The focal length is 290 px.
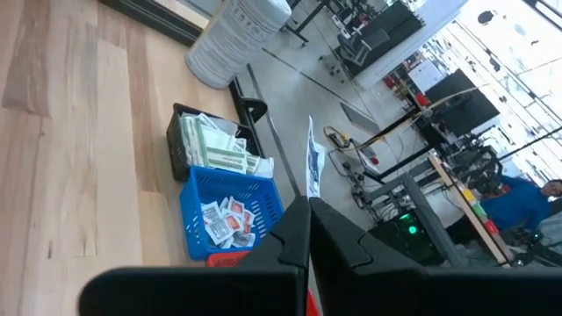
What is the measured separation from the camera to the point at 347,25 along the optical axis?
477.5cm

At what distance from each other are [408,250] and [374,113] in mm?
2749

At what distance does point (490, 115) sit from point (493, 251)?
1.452 m

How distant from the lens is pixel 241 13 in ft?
1.666

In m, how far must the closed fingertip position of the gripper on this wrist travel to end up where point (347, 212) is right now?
2.698

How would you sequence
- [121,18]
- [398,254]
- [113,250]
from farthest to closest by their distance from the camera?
[121,18], [113,250], [398,254]

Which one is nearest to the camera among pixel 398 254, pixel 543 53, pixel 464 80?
pixel 398 254

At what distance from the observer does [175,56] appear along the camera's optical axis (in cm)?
56.9

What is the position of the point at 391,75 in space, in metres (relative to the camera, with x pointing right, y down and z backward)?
(1.859, -1.452, -4.869)

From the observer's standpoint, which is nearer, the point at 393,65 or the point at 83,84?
the point at 83,84

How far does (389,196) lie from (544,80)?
2.733m

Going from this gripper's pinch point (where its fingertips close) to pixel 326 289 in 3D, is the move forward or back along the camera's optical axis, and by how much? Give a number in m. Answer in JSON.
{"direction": "back", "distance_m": 0.030}

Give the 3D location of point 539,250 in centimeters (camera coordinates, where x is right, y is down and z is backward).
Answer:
(250.2, 89.0, -274.8)

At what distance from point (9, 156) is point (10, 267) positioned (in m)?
0.109

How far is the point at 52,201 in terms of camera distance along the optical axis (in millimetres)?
279

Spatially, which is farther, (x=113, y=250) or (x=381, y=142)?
(x=381, y=142)

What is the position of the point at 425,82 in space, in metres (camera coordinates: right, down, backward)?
(2.262, -1.216, -4.491)

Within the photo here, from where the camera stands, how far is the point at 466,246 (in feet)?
9.256

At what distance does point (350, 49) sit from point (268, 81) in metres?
2.302

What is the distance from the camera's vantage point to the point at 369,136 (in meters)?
4.231

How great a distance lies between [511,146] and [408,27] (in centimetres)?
226.1

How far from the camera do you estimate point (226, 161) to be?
0.412 m

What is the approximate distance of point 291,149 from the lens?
2.598 metres

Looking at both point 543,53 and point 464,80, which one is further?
point 543,53

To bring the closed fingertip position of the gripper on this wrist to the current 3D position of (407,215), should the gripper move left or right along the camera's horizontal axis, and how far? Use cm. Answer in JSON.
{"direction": "right", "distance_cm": 114.8}

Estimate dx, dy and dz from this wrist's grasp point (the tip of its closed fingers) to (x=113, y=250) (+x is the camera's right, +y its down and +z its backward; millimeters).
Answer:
(-187, 77, -185)

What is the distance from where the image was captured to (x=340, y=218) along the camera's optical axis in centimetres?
8.5
